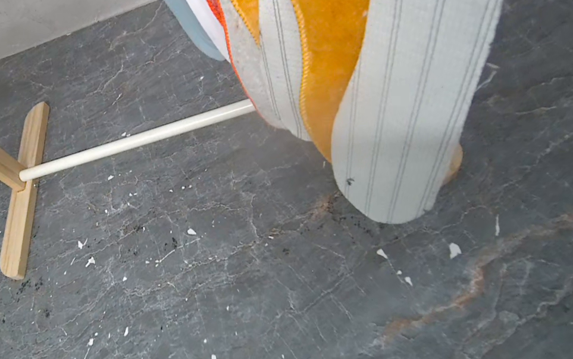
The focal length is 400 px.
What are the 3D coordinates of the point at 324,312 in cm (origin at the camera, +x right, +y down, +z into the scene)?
(2.4, 9.5, 33.0)

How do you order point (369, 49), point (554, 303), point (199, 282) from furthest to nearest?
1. point (199, 282)
2. point (554, 303)
3. point (369, 49)

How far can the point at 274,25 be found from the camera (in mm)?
188

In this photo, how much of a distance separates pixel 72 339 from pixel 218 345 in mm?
144

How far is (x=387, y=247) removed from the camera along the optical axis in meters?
0.35

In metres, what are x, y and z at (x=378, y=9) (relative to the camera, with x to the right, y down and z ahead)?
(0.030, -0.057, 0.153)

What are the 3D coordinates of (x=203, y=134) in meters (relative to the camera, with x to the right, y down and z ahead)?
(-0.091, -0.045, 0.421)

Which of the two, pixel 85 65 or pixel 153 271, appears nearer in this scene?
pixel 153 271

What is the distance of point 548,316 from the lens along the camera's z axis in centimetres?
31.6

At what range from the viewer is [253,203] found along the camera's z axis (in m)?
0.38

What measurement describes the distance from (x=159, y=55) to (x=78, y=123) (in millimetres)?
134

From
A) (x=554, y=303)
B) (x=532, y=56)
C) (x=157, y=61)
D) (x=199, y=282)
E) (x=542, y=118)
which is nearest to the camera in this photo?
(x=554, y=303)

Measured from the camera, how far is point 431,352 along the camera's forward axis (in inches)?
12.35

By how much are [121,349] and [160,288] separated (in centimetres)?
5.9

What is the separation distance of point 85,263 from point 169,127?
16.2 cm

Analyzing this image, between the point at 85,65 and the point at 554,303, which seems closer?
the point at 554,303

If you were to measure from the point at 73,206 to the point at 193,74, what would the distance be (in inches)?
7.93

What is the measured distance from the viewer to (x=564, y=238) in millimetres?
336

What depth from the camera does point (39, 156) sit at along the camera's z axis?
442 mm

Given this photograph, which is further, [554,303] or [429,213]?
[429,213]

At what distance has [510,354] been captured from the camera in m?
0.31

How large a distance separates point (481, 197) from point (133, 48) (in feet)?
1.37

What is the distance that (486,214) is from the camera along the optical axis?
13.74 inches
